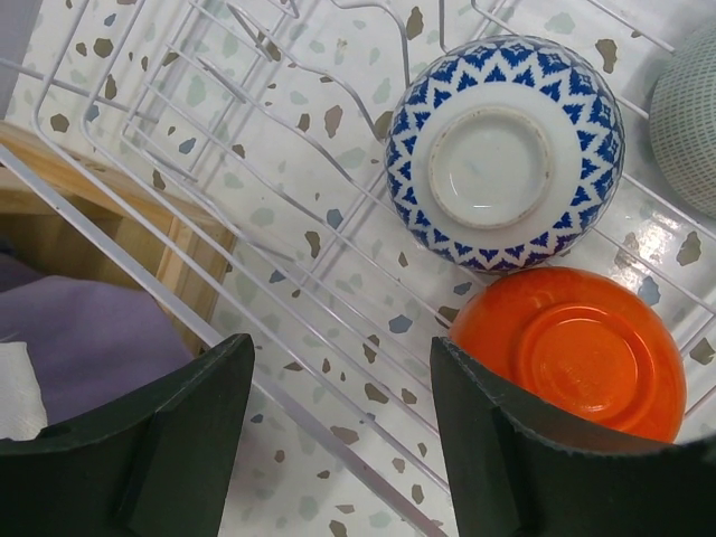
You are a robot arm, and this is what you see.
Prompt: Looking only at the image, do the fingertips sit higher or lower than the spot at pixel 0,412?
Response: higher

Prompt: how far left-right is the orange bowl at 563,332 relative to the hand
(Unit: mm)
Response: right by 87 millimetres

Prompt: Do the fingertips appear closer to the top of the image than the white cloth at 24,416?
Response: yes

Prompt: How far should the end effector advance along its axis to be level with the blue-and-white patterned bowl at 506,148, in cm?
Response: 7 centimetres

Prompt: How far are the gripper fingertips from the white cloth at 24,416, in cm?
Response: 11 centimetres

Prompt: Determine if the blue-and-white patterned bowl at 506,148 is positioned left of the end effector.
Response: no

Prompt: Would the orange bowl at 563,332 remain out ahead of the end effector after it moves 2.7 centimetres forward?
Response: no

